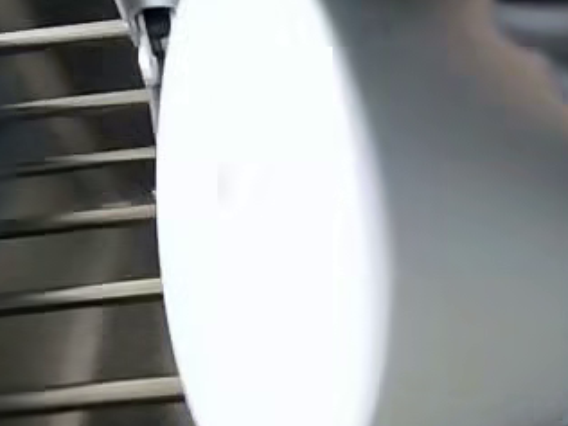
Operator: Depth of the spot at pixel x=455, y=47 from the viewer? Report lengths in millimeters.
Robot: 71 millimeters
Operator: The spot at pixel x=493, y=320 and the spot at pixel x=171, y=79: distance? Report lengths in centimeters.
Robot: 7.8 centimeters
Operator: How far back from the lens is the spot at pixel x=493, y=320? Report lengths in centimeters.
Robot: 6.9 centimeters
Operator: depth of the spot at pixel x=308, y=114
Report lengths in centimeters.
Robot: 7.3 centimeters
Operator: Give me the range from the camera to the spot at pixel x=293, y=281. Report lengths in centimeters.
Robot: 8.1 centimeters
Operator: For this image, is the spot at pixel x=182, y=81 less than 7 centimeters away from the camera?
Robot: no
